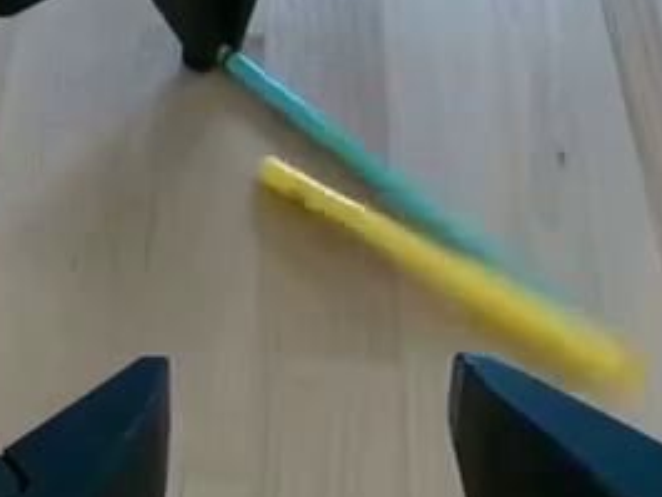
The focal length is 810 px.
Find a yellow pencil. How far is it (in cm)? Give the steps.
Location: (540, 328)
Edges: (261, 177), (639, 382)
Size in pixels = sqrt((639 - 261)^2 + (382 - 177)^2) = 430 px
Actual size ≈ 14.1 cm
Distance = focal length * actual size / size in pixels = 810 * 14.1 / 430 = 26.6 cm
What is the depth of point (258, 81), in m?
0.30
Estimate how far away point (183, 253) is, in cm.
26.8
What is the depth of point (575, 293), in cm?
27.4
